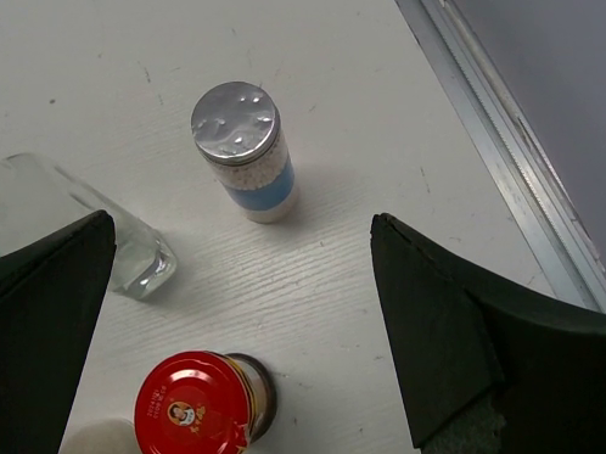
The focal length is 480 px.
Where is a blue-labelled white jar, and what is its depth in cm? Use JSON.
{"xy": [235, 119], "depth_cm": 30.7}
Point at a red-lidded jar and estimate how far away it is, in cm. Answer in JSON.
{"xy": [206, 403], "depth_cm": 26.1}
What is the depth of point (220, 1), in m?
0.54
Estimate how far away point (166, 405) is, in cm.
26.4
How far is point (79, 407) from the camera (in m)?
0.40
